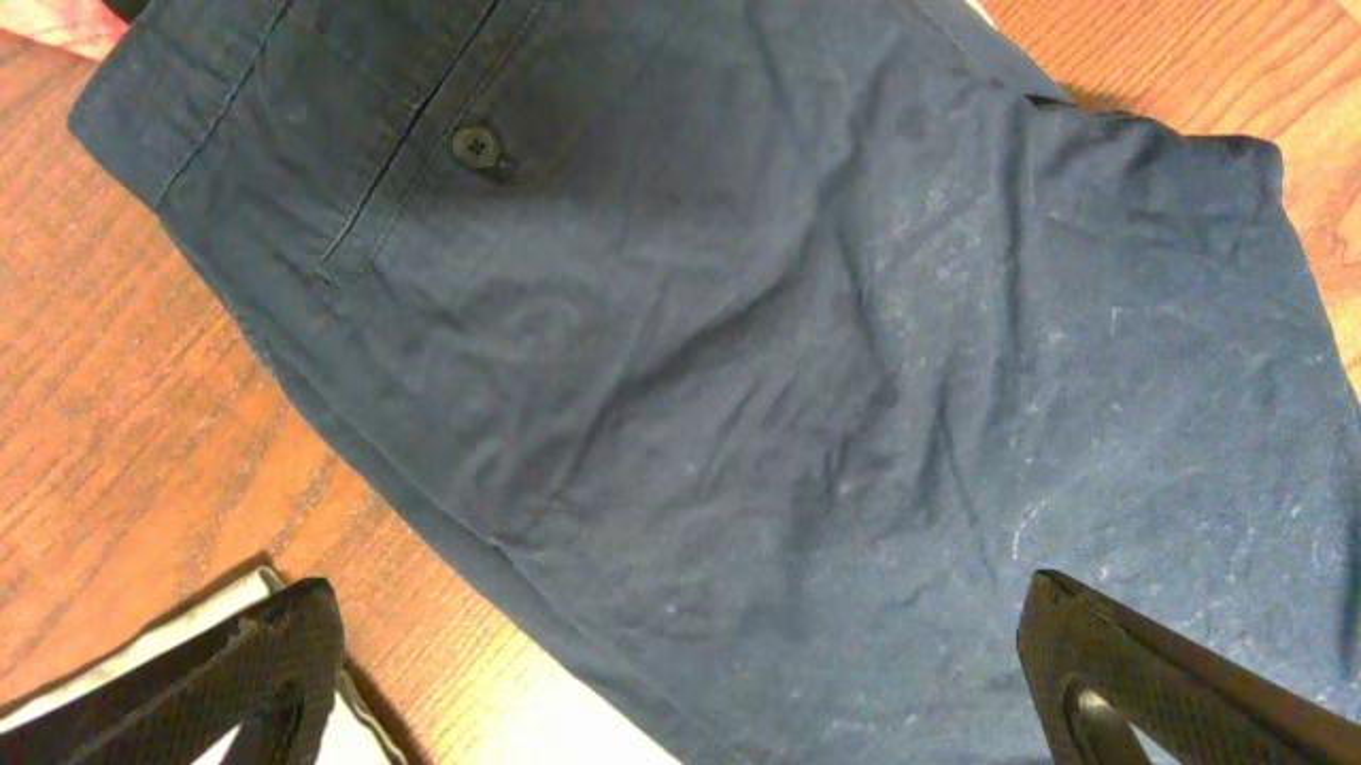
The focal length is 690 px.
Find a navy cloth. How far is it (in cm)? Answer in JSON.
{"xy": [809, 319], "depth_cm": 24.8}
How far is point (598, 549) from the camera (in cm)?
24.9
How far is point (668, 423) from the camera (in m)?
0.249
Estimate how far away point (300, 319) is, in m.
0.243
